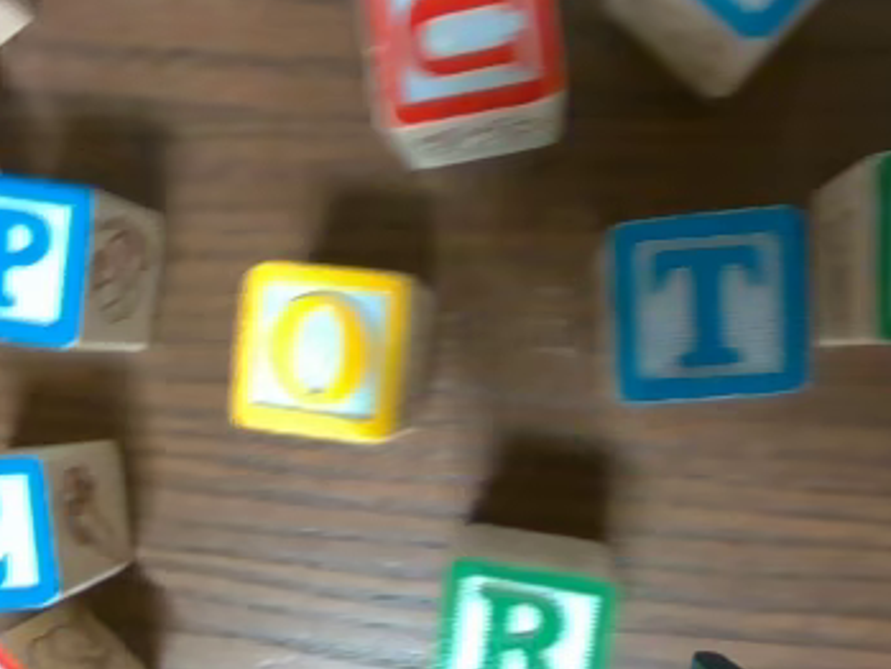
Check this for me: is the blue-lettered block seen at (703, 269) wider than 1.6 cm?
Yes
left or right: which way must the blue-lettered block seen at (703, 269) shift to be centred horizontally in the frame?
Left
